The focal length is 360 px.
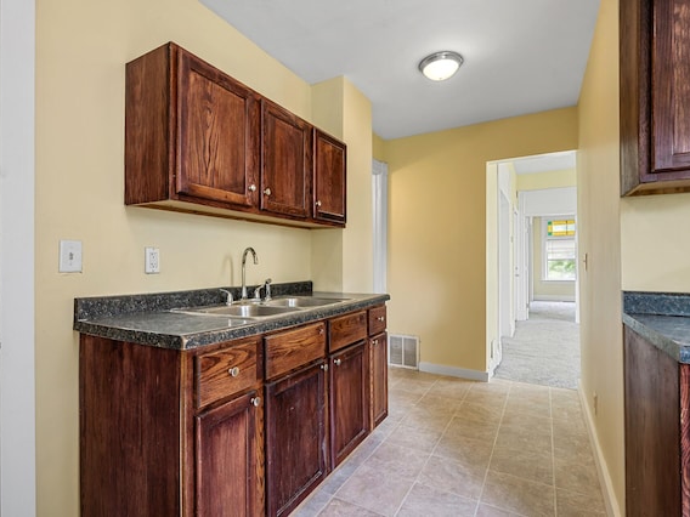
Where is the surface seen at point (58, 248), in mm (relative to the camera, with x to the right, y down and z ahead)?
(-1092, -39, 1352)

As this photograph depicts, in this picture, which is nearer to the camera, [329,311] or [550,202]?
[329,311]

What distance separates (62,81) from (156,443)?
139 centimetres

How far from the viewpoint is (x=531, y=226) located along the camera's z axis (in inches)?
373

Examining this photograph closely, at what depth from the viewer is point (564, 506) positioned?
1.78m

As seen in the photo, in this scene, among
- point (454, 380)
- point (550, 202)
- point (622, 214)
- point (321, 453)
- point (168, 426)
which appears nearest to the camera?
point (168, 426)

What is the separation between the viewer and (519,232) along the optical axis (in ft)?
22.8

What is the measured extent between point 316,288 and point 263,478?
61.5 inches

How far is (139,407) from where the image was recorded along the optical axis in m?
1.21

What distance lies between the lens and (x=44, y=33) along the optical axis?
4.33ft

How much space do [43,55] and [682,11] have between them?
2.24m

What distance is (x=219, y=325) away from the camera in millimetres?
1295

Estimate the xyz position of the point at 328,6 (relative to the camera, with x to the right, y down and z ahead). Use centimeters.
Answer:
(-9, -139, 201)

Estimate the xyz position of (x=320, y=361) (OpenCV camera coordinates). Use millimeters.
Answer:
(-126, 509, 1800)

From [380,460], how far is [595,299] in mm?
1621

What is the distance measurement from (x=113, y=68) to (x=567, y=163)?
6.32 metres

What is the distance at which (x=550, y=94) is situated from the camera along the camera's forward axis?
121 inches

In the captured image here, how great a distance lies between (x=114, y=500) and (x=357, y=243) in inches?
84.9

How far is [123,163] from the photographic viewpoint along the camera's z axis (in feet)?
5.18

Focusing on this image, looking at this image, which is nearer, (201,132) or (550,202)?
(201,132)

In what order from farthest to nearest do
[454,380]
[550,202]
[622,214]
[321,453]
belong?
[550,202]
[454,380]
[321,453]
[622,214]

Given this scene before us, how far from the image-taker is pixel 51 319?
1329 mm

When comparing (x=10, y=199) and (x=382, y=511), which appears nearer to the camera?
(x=10, y=199)
